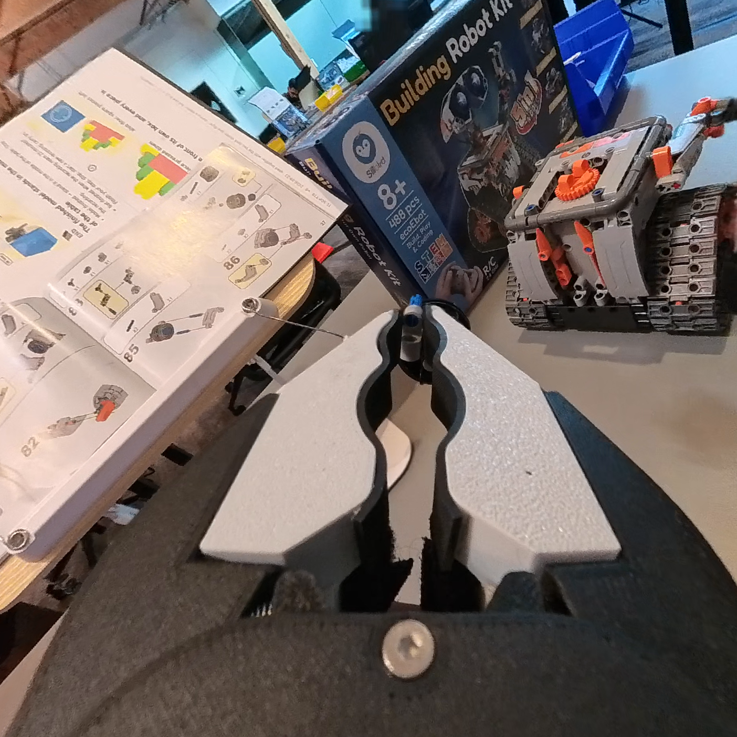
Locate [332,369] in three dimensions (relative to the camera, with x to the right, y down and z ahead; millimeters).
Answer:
(-7, 0, 104)

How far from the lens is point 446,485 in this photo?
0.239ft

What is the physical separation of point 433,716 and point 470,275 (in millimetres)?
429

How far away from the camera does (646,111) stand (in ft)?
1.571

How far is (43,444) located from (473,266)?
0.383 meters

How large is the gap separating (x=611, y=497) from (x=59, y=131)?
492 mm

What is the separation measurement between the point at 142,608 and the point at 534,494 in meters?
0.060

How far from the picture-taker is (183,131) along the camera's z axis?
37.9 centimetres

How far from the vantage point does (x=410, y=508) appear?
0.332 meters

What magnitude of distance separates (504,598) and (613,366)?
0.290 metres

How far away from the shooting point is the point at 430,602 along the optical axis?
0.270 metres

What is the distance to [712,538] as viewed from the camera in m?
0.197

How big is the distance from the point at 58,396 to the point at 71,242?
0.128 meters

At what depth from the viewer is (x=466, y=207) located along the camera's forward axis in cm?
41.4

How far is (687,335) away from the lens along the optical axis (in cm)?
27.0

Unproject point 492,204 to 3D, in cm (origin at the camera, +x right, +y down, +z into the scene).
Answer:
(13.5, -17.4, 43.2)

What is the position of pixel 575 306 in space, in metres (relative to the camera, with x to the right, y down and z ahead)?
(0.161, -0.048, 0.306)

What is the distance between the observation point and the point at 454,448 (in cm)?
8.0
